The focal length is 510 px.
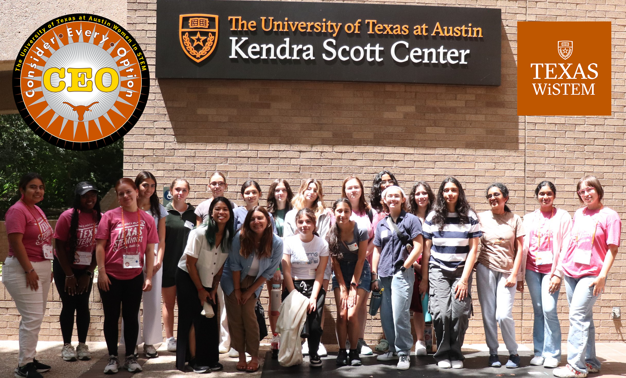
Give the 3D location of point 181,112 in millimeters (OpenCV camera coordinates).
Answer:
(-1638, -951, 6340)

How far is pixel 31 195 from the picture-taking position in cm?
485

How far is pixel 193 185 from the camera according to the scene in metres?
6.28

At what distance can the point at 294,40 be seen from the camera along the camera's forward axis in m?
6.33

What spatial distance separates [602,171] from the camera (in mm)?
6500

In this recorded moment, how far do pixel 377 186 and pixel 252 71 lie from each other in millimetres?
2112

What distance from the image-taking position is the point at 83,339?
5.41 m

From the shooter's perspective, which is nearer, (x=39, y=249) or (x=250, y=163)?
(x=39, y=249)

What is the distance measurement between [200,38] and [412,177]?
10.4 feet

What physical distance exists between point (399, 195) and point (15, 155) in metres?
14.5

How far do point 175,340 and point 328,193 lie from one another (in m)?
2.49

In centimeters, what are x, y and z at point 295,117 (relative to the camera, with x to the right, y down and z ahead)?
(-22, -90, 637)

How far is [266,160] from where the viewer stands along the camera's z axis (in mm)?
6340

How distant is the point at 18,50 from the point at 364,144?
4680 mm

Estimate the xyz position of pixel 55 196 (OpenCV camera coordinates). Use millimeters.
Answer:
(-9983, 309, 19688)

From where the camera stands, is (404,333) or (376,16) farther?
(376,16)

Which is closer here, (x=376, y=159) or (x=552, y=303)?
(x=552, y=303)

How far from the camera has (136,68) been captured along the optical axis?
20.8ft

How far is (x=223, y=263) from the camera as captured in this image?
501cm

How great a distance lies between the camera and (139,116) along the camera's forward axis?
6.31m

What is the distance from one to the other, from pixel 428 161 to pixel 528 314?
90.2 inches
